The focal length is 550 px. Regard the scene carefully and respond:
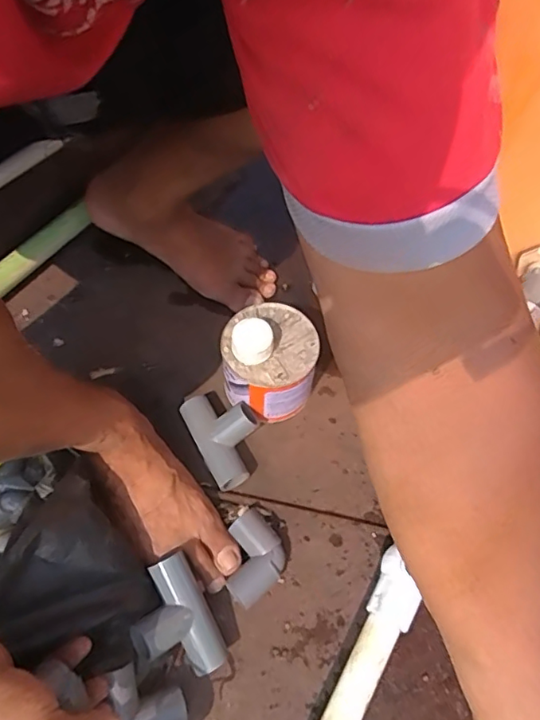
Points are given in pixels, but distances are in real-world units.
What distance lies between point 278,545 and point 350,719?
6.26 inches

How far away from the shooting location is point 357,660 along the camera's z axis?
419mm

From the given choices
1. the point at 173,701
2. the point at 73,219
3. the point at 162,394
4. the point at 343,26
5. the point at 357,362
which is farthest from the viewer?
the point at 73,219

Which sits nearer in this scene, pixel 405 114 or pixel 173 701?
pixel 405 114

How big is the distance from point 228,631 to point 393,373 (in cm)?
36.7

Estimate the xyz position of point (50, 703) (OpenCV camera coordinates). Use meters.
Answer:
(-0.139, 0.218, 0.348)

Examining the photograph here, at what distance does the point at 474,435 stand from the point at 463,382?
2.7 centimetres

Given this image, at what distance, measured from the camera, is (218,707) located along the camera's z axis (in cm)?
48.2

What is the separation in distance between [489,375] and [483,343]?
16 millimetres

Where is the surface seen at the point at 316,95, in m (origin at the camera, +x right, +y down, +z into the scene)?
(0.016, -0.091, 0.188)

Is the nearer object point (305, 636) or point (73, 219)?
point (305, 636)

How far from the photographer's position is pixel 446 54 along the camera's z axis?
0.18 metres

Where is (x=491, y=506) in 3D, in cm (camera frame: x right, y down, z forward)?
(10.8, 7.1, 26.7)

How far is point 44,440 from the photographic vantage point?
40.6 cm

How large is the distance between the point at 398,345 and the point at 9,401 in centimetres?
24.4

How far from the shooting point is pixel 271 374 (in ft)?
1.80

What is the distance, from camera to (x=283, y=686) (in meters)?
0.49

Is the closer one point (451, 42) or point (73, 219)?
point (451, 42)

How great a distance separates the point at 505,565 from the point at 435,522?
3.9 centimetres

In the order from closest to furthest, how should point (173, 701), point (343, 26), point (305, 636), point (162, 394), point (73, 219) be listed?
point (343, 26)
point (173, 701)
point (305, 636)
point (162, 394)
point (73, 219)

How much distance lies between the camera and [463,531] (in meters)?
0.27

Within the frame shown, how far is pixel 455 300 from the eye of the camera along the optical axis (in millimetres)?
235

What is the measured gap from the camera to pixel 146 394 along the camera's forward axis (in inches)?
24.76
